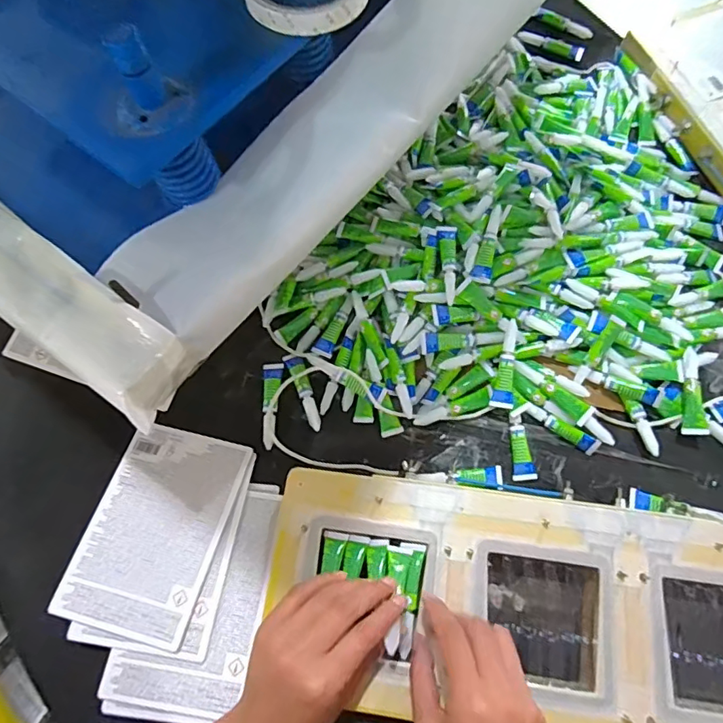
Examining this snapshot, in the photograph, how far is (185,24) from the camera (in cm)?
36.8

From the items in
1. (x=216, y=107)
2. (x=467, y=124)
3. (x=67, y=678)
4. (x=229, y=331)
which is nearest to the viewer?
(x=216, y=107)

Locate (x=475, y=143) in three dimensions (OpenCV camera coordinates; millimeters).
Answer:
(124, -237, 559)

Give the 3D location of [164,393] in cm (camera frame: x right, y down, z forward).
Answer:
(-14.3, 2.3, 38.2)

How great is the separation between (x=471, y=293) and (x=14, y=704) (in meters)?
0.70

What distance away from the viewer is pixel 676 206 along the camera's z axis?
1.819 ft

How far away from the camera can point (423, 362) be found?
0.50m

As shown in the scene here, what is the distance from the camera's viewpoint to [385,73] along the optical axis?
1.325ft

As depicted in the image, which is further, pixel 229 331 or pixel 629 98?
pixel 629 98

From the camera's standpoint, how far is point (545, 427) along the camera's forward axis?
49.0 cm

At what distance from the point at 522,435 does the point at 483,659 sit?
0.20m

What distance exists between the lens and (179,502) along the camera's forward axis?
46.8 centimetres

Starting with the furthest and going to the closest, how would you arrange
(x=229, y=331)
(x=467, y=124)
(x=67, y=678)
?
1. (x=467, y=124)
2. (x=67, y=678)
3. (x=229, y=331)

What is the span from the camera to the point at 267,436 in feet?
1.61

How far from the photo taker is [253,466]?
0.48 meters

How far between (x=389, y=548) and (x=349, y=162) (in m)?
0.31

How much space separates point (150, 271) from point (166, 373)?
73 millimetres

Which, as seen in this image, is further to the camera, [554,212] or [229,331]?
[554,212]

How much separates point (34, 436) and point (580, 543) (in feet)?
1.61

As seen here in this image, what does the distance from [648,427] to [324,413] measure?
0.29 meters

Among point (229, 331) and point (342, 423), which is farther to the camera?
point (342, 423)

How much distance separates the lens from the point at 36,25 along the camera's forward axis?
37.0 cm

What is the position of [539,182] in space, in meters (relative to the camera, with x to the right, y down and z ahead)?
(0.184, -0.185, 0.532)
